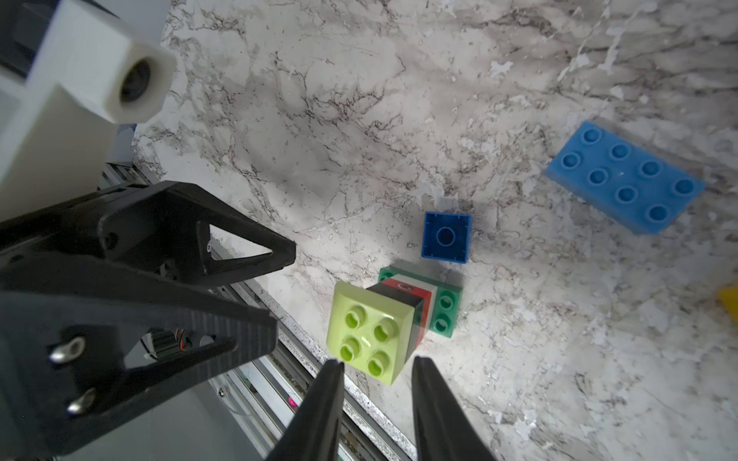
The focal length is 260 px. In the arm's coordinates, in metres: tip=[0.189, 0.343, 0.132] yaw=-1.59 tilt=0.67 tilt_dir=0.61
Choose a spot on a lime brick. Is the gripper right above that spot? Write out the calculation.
Lime brick: pixel (372, 331)
Where the gripper would land: (400, 346)
Error right in the image: about -0.012 m
Error up in the image: about 0.007 m
Image right, in the arm's axes = (cos(yaw), sin(yaw)) = (cos(-1.59), sin(-1.59)) = (-0.019, -1.000)
Image up, in the arm's axes = (-sin(yaw), cos(yaw)) = (1.000, -0.019)
Move = error right * image right + error up * image up = -0.012 * (-0.019, -1.000) + 0.007 * (1.000, -0.019) = (0.007, 0.012) m
Target = tip + move = (0.189, 0.343) + (0.007, 0.012) = (0.196, 0.355) m
Length of the move = sqrt(0.007^2 + 0.012^2) = 0.014 m
Lined up (within 0.02 m)? 0.014 < 0.02, so yes
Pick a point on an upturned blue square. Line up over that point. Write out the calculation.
Upturned blue square: pixel (447, 237)
Where the gripper would land: (400, 346)
Error right in the image: about 0.011 m
Error up in the image: about 0.051 m
Image right, in the arm's axes = (cos(yaw), sin(yaw)) = (cos(-1.59), sin(-1.59)) = (-0.019, -1.000)
Image up, in the arm's axes = (-sin(yaw), cos(yaw)) = (1.000, -0.019)
Move = error right * image right + error up * image up = 0.011 * (-0.019, -1.000) + 0.051 * (1.000, -0.019) = (0.051, -0.012) m
Target = tip + move = (0.189, 0.343) + (0.051, -0.012) = (0.240, 0.331) m
Length of the move = sqrt(0.051^2 + (-0.012)^2) = 0.052 m
Lined up before moving (within 0.02 m)? 0.052 >= 0.02, so no
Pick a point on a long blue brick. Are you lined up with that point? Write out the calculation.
Long blue brick: pixel (624, 178)
Where the gripper would land: (400, 346)
Error right in the image: about 0.109 m
Error up in the image: about 0.082 m
Image right, in the arm's axes = (cos(yaw), sin(yaw)) = (cos(-1.59), sin(-1.59)) = (-0.019, -1.000)
Image up, in the arm's axes = (-sin(yaw), cos(yaw)) = (1.000, -0.019)
Move = error right * image right + error up * image up = 0.109 * (-0.019, -1.000) + 0.082 * (1.000, -0.019) = (0.080, -0.111) m
Target = tip + move = (0.189, 0.343) + (0.080, -0.111) = (0.269, 0.232) m
Length of the move = sqrt(0.080^2 + (-0.111)^2) = 0.137 m
Lined up (within 0.02 m)? 0.137 >= 0.02, so no
